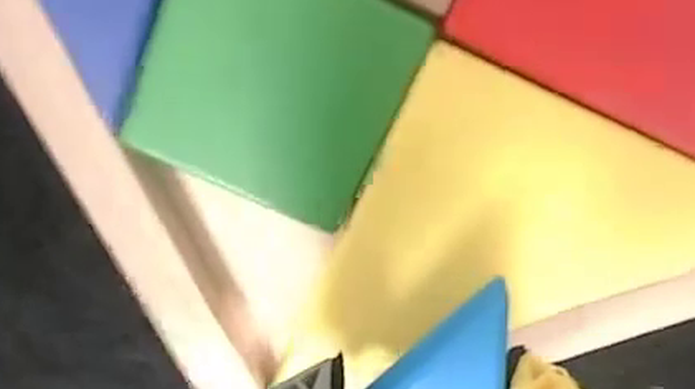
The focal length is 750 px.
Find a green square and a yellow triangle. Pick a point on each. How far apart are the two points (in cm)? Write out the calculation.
Green square: pixel (279, 66), depth ≈ 10.9 cm
Yellow triangle: pixel (501, 178), depth ≈ 11.8 cm
Offset in the image plane ≈ 3.7 cm
Depth offset = 11.8 - 10.9 = 0.9 cm
Straight-line distance = √(offset in the image plane² + depth offset²) = √(3.7² + 0.9²) = 3.8 cm
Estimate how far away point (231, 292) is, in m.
0.131
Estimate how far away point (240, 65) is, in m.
0.108
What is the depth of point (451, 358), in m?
0.118
